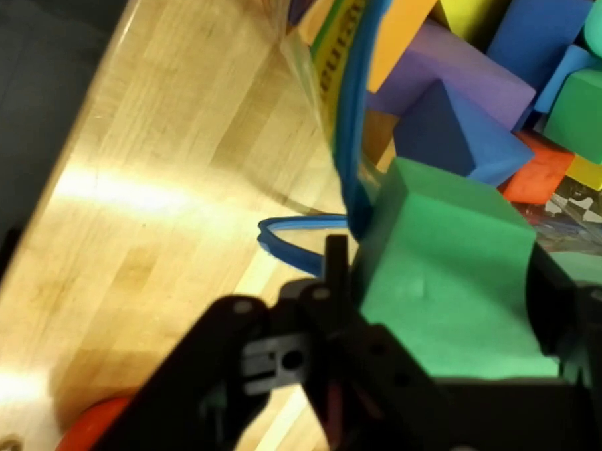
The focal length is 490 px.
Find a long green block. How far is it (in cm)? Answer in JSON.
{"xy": [448, 305], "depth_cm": 13.5}
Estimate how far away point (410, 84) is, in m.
0.263
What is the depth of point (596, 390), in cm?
8.3
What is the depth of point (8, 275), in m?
0.376
